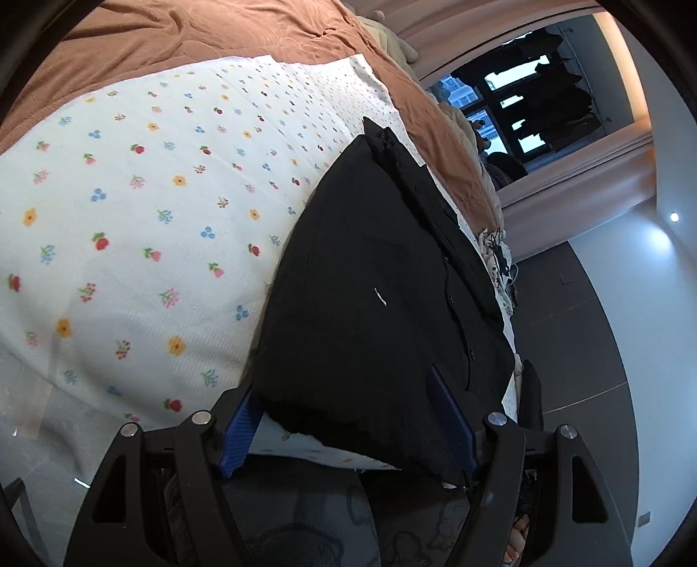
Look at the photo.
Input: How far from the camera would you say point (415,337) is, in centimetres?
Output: about 20.1 centimetres
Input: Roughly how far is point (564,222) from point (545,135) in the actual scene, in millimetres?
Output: about 714 millimetres
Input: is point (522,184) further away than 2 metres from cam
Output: no
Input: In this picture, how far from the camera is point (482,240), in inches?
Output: about 39.7 inches
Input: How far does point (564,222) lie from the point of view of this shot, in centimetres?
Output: about 150.0 centimetres
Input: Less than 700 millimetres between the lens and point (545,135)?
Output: no
